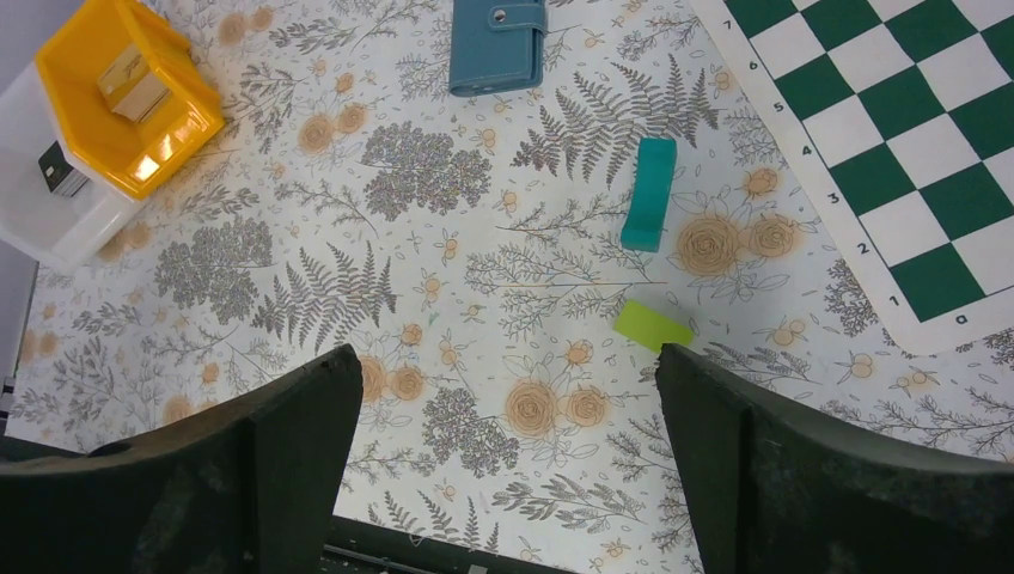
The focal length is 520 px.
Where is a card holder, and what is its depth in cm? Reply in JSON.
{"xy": [498, 26], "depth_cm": 41.2}
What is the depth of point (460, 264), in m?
0.419
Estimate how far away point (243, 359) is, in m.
0.480
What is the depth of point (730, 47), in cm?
37.1
